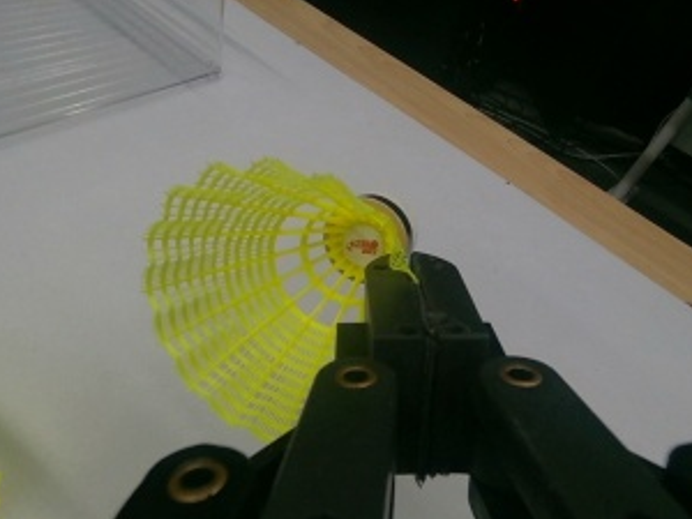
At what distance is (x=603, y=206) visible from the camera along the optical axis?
370mm

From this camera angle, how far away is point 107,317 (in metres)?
0.205

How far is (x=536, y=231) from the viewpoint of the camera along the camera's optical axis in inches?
11.93

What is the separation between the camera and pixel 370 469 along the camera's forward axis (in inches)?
2.17

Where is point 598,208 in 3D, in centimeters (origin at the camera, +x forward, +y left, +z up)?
(36.7, -18.9, 3.8)

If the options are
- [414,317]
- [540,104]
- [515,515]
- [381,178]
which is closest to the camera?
[515,515]

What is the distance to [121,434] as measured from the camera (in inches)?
6.93

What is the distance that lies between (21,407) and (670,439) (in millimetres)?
269

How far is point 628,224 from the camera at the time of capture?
357 millimetres

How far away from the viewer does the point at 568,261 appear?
0.956 feet

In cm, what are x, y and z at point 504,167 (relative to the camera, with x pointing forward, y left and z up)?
(37.2, -11.9, 6.9)

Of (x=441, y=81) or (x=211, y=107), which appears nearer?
(x=211, y=107)

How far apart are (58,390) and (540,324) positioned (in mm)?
217

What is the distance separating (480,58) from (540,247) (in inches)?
65.71

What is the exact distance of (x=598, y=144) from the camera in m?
1.779

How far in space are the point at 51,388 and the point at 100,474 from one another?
38mm

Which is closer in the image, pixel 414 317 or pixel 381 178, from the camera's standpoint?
pixel 414 317

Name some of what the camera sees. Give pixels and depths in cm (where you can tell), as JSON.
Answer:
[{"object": "clear plastic tray", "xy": [1, 56]}, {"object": "wooden strip", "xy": [591, 204], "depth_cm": 36.8}]
